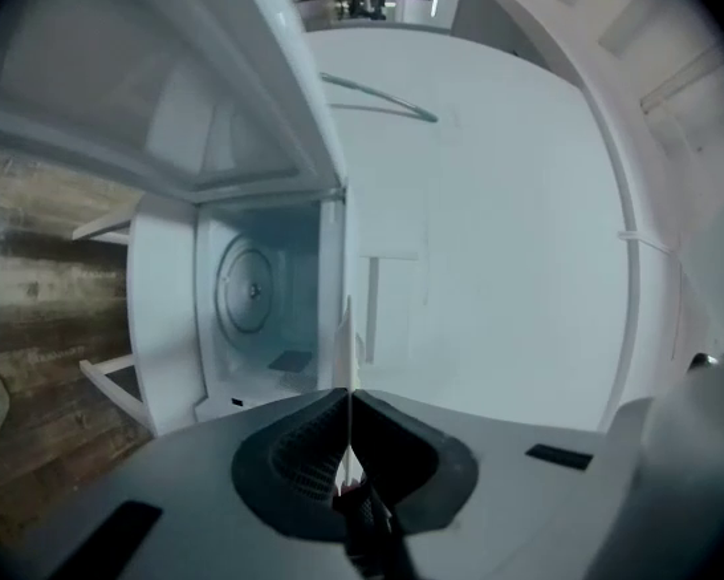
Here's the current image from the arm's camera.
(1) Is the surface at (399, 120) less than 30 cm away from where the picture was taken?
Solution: no
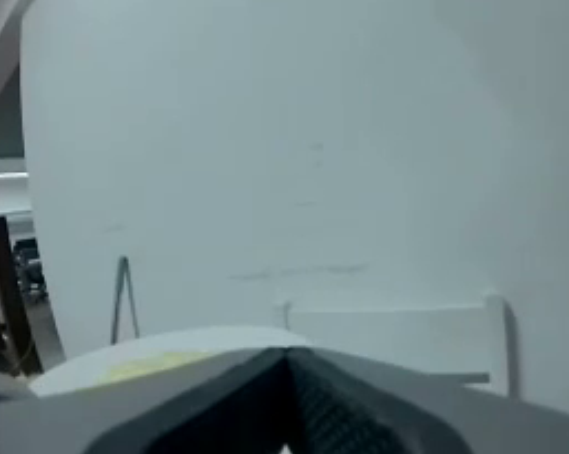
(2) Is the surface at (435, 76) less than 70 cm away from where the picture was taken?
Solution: yes
